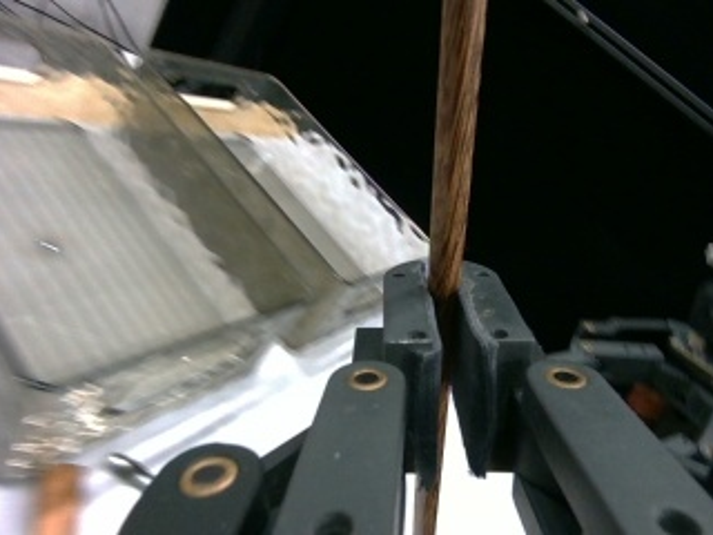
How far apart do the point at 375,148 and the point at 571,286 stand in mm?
621

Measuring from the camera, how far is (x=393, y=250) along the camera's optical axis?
0.46 meters

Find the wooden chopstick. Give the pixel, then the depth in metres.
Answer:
(455,143), 0.085 metres

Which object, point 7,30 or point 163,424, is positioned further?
point 7,30

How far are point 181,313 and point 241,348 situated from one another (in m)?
0.07

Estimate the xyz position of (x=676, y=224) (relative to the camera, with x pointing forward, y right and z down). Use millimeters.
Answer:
(1006, 706, -96)

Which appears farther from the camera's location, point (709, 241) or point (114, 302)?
point (709, 241)

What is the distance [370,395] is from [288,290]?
23.6 centimetres

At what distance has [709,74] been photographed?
924mm

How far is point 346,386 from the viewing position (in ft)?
0.23

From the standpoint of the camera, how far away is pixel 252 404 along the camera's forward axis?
1.003 ft

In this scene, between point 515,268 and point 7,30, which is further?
point 515,268

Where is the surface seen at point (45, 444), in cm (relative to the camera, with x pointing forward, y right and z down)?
(20.5, -12.5, 7.2)

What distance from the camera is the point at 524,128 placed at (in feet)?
3.65

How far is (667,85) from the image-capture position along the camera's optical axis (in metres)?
0.96

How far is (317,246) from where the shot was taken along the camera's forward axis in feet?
1.55

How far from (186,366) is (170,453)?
55 mm

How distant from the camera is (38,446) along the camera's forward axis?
0.20 m
